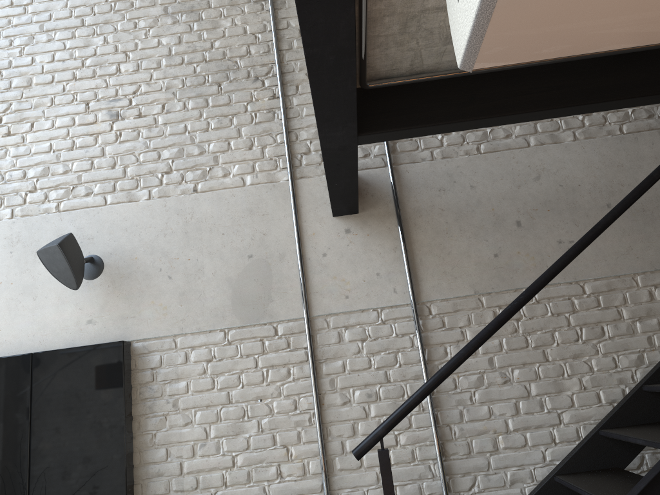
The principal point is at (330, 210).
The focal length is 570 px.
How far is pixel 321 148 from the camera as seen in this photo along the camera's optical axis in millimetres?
2245

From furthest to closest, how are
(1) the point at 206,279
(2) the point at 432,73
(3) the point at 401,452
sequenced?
(1) the point at 206,279, (3) the point at 401,452, (2) the point at 432,73

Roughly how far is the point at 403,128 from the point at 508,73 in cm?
48

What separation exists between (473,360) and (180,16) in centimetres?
271

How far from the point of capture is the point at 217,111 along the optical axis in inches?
134

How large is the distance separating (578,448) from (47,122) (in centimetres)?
338

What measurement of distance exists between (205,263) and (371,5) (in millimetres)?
1847

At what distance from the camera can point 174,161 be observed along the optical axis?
3.35 metres

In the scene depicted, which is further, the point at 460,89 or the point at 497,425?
the point at 497,425

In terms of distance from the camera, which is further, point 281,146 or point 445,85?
point 281,146

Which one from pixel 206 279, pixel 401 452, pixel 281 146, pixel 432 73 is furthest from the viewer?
pixel 281 146

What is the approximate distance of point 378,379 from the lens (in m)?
2.93

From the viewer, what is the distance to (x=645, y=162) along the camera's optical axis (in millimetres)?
3181

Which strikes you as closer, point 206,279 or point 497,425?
point 497,425

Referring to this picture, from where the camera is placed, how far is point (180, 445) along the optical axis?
2896 millimetres

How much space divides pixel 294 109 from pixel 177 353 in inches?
60.2

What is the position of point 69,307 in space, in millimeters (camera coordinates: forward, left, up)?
(3119, 1422, -529)

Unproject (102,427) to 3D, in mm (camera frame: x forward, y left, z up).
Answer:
(2846, 1133, -1080)

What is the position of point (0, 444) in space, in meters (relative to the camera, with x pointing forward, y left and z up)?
(2.85, 1.65, -1.17)

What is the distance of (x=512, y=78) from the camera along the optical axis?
223cm

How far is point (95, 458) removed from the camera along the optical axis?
110 inches

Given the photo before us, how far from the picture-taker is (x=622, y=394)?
285cm

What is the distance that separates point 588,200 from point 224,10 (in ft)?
8.08
